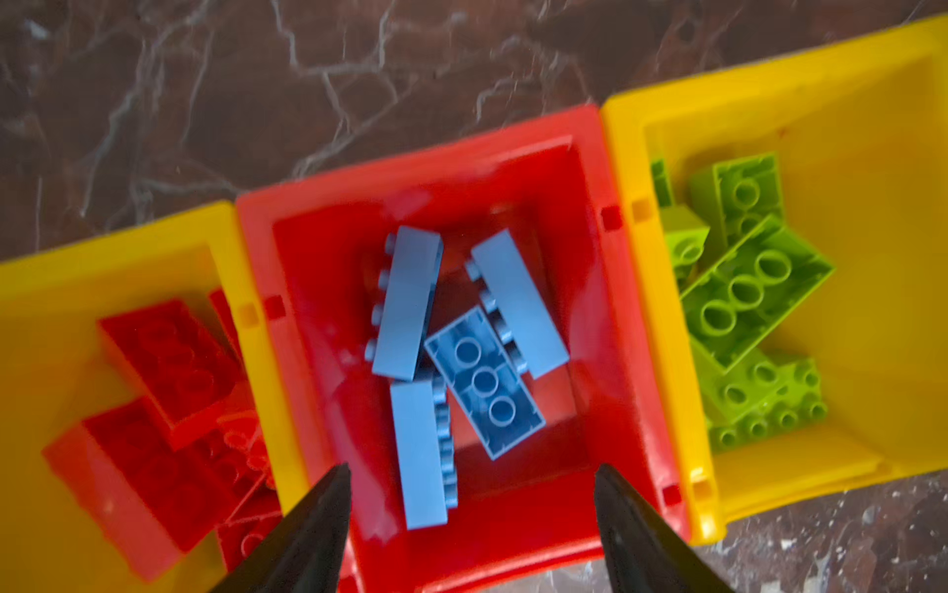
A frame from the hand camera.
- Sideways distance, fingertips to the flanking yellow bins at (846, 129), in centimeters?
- Approximately 15.6 centimeters to the right.
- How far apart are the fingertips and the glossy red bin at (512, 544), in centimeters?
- 8.6 centimeters, roughly.
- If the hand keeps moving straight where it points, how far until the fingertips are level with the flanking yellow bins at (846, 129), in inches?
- 3.5 inches forward.
